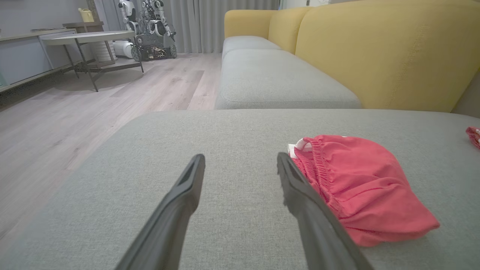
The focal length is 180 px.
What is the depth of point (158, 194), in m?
0.26
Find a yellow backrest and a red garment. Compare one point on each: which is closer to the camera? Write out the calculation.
Yellow backrest: at (395, 47), depth ≈ 57.9 cm
Red garment: at (352, 171), depth ≈ 23.9 cm
Comparison: 23.9 < 57.9
Closer: red garment
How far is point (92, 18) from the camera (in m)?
2.28
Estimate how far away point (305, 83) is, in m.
0.73
